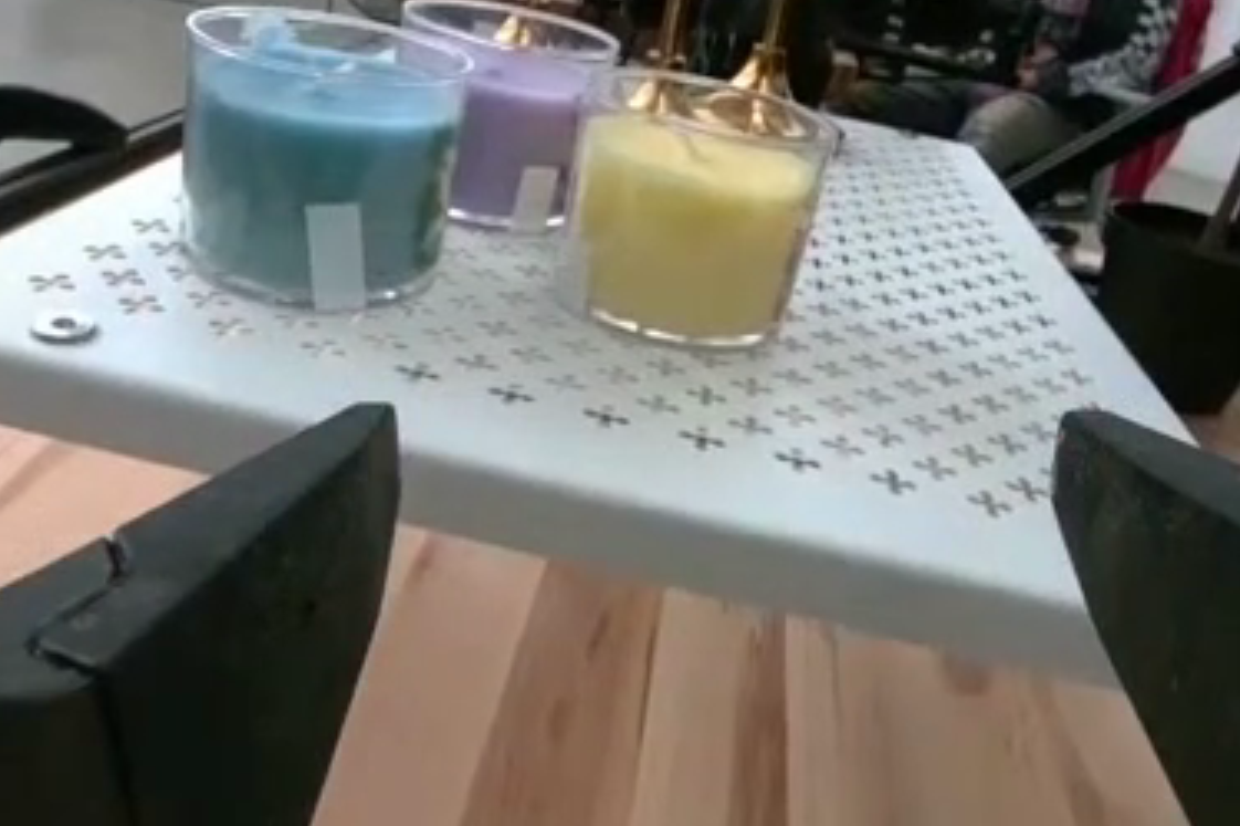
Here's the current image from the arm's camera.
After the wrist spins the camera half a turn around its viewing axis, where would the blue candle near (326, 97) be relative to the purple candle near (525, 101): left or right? right
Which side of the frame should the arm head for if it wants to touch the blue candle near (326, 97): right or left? left
